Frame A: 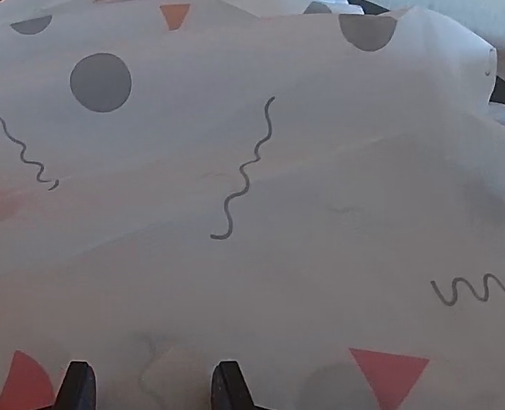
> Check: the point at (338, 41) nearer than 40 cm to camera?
yes
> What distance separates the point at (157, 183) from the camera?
I'd say 18.4 cm.
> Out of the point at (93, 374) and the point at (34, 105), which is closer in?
I'd say the point at (93, 374).
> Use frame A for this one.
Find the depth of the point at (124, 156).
19.8 cm from the camera.
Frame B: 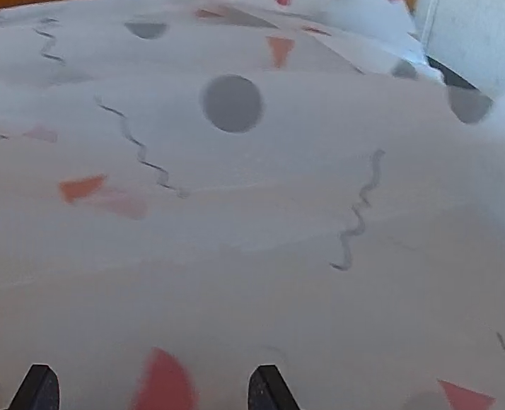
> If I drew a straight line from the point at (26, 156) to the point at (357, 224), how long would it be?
It's about 17.6 cm.
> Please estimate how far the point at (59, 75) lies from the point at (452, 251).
Straight line: 26.4 cm.
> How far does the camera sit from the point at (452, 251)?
About 20.7 cm from the camera.
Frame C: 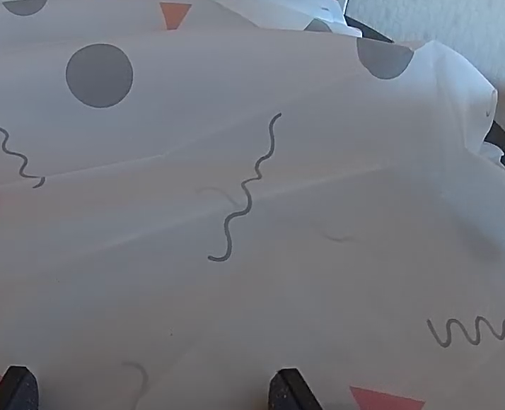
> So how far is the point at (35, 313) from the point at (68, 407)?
Best guess: 3.4 cm.
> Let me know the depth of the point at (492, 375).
I'd estimate 14.6 cm.
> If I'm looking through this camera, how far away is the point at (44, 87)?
Looks like 18.3 cm.
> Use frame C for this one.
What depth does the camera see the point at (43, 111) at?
The camera is 18.6 cm from the point at (43, 111).
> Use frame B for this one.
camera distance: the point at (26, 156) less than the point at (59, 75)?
yes
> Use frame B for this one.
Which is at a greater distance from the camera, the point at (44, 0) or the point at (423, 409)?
The farther one is the point at (44, 0).
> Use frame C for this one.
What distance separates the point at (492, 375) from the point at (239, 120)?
Around 15.6 cm.
